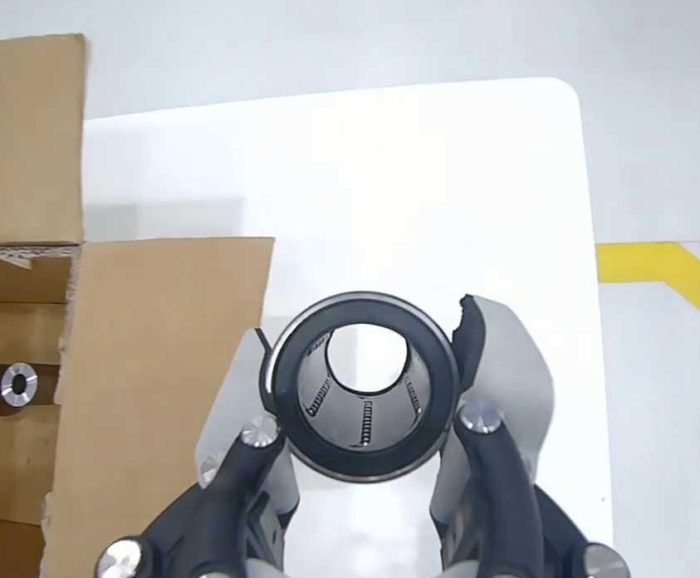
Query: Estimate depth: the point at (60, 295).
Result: It's about 36.1 centimeters away.
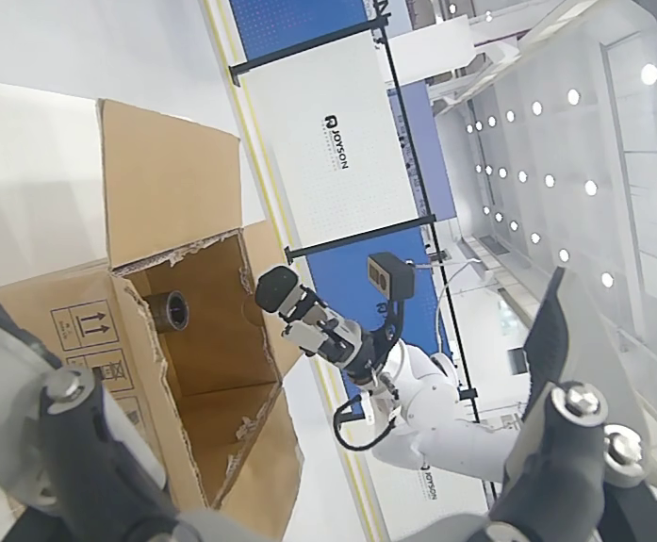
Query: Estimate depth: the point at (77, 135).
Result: It's about 55.7 centimeters away.
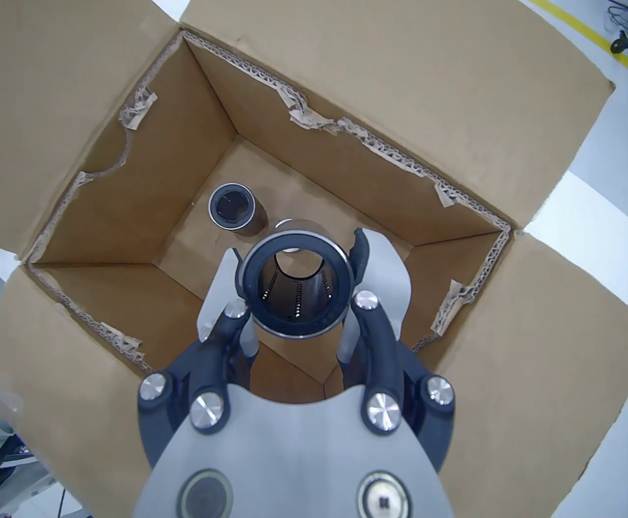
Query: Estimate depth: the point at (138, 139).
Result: It's about 19.5 centimeters away.
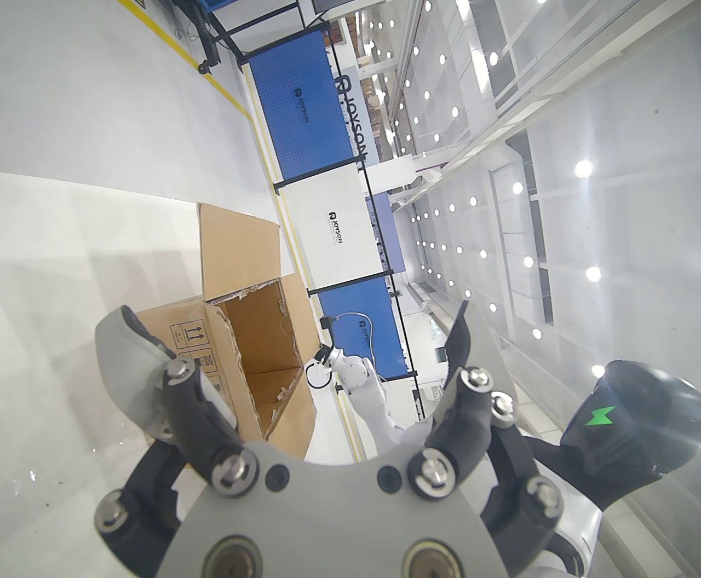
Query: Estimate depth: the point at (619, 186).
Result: It's about 315.5 centimeters away.
